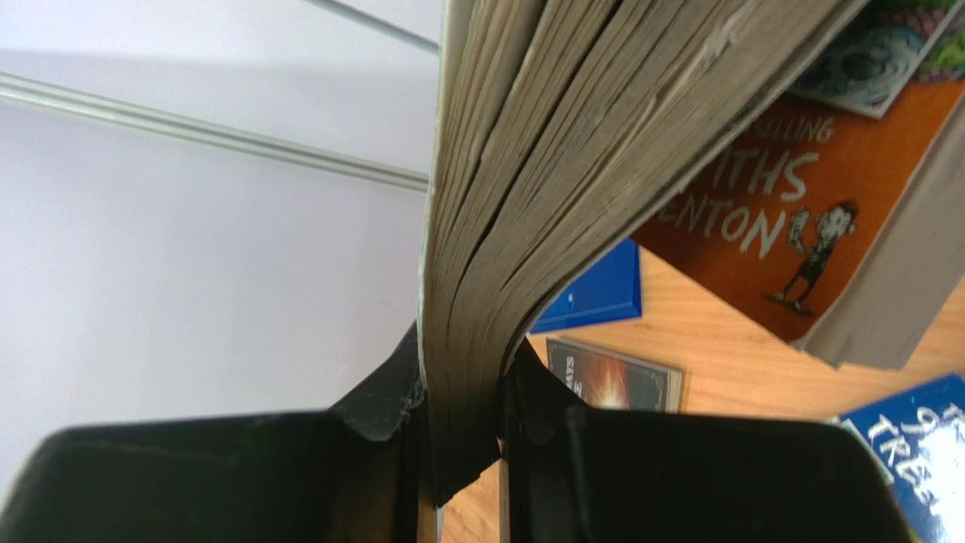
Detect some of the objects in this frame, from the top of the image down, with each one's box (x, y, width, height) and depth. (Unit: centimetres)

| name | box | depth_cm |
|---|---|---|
| blue book | [531, 239, 111, 94] | 55.7 |
| blue book | [832, 373, 133, 170] | 27.8 |

